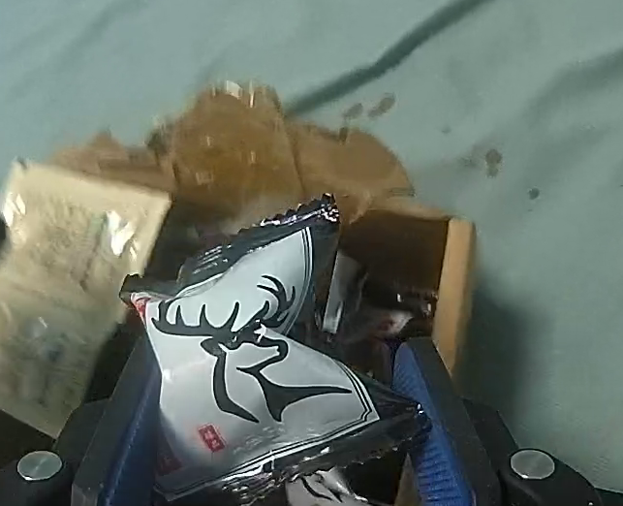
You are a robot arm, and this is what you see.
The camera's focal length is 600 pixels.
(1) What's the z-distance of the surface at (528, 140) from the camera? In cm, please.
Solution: Approx. 24.1 centimetres
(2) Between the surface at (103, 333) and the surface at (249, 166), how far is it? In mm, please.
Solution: Approx. 76 millimetres
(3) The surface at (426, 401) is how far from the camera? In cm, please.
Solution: Approx. 10.5 centimetres
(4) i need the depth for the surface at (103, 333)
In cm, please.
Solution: Approx. 19.5 centimetres
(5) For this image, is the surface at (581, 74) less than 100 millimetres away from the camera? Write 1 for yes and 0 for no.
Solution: 0
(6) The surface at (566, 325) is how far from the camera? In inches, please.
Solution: Approx. 8.4 inches
